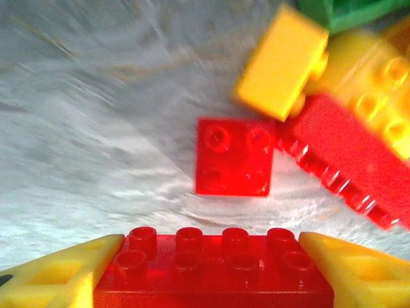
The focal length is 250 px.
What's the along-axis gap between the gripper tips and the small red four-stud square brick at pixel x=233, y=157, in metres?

0.019 m

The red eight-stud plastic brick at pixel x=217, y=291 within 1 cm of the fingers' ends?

no

